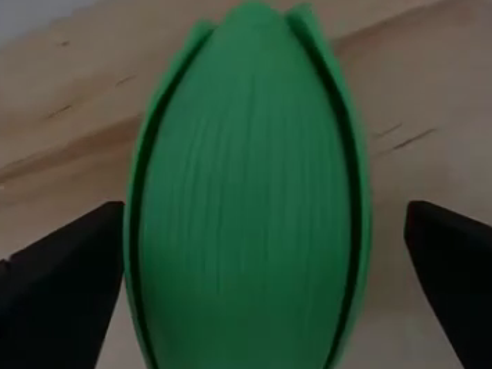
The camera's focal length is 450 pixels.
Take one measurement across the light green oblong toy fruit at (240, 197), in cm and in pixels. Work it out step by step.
Real size: about 5.2 cm
Endpoints: (129, 197), (369, 197)
Apparent size = 369 - 129 = 240 px
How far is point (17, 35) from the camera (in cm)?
13.3
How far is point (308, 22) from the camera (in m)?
0.098
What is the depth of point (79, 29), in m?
0.131
